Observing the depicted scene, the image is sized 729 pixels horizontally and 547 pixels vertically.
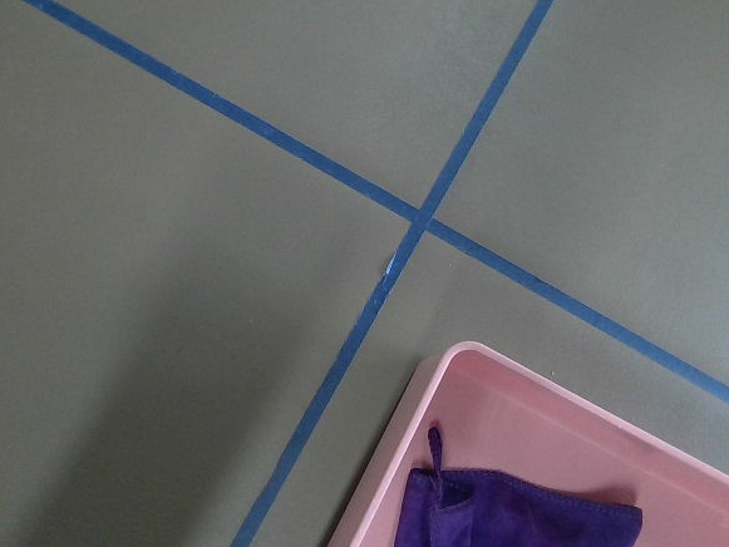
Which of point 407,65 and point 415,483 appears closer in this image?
point 415,483

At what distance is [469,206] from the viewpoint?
39.3cm

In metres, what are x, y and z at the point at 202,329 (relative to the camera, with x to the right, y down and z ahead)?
(-0.103, 0.035, 0.371)

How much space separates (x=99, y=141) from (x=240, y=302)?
0.138 m

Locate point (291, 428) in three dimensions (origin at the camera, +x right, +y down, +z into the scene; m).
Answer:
(-0.046, 0.098, 0.370)

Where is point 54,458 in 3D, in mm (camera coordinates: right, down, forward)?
(-187, 112, 357)

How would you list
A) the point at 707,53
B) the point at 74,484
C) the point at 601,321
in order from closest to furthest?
the point at 74,484
the point at 601,321
the point at 707,53

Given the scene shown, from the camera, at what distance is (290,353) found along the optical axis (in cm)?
37.4

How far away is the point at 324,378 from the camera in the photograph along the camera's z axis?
0.374 meters

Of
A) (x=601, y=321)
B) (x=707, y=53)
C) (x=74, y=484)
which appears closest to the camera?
(x=74, y=484)

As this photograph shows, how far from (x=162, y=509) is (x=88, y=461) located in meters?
0.054

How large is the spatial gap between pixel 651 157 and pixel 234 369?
1.062ft

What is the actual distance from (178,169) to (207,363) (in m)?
0.126

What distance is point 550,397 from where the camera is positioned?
32.6 cm

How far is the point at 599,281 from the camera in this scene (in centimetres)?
39.5

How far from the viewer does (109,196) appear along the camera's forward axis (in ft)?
1.229

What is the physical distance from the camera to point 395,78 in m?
0.398

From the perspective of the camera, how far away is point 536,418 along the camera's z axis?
1.248ft

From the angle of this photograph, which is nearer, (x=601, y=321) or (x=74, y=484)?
(x=74, y=484)

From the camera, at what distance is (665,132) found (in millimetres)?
410

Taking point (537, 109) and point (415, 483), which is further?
point (537, 109)

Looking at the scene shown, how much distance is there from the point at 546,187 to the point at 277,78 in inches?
7.80

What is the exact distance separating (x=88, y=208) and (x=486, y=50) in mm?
287
